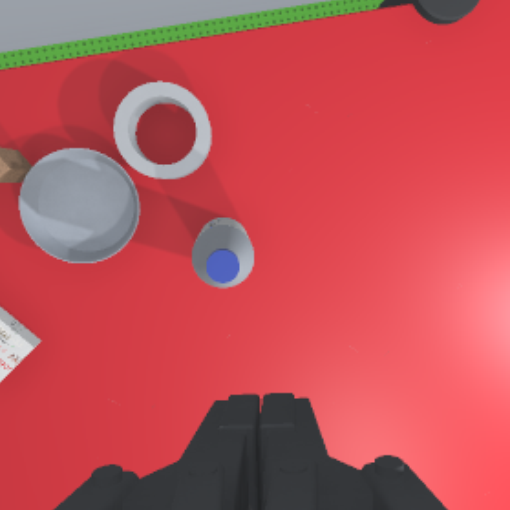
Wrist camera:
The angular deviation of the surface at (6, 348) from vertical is 90°.
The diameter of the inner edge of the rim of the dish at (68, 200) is 132 millimetres.
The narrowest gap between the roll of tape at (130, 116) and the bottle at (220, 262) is 63 millimetres.
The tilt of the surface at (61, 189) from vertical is 90°.
